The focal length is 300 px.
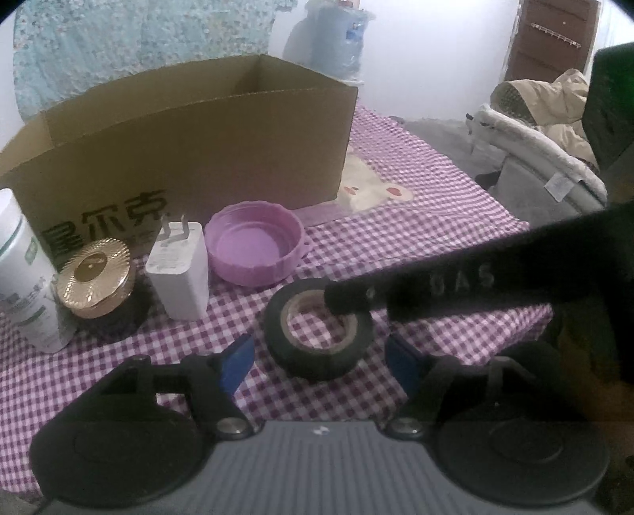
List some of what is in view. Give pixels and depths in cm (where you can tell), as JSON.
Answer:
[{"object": "purple lid", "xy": [255, 247], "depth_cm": 21.7}, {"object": "gold-lidded jar", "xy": [92, 273], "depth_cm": 14.6}, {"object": "open cardboard box", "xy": [190, 158], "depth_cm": 17.8}, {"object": "white bottle", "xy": [23, 277]}, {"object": "black tape roll", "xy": [317, 358], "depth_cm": 15.6}, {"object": "white charger", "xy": [180, 271], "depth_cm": 14.8}]

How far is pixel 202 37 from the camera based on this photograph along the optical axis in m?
1.028

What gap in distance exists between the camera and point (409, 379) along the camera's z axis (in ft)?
0.353

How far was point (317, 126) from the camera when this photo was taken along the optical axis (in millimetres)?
212

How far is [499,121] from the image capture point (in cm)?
52.7

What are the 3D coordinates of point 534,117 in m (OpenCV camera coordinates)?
(0.578, -0.399, 0.520)

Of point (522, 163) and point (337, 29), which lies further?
point (337, 29)

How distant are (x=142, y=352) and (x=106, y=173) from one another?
4.71 inches

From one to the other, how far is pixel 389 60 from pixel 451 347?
1.929 meters

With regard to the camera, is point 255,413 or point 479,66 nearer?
point 255,413

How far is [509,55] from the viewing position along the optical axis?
67.58 inches

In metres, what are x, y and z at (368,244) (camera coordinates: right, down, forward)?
(0.047, -0.022, 0.243)

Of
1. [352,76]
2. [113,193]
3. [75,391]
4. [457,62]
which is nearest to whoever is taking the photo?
[75,391]

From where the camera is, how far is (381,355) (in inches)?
6.90

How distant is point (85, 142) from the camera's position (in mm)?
128

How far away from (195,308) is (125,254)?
58mm

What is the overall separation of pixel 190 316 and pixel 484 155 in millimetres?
2194

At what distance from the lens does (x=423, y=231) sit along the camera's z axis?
0.262 metres
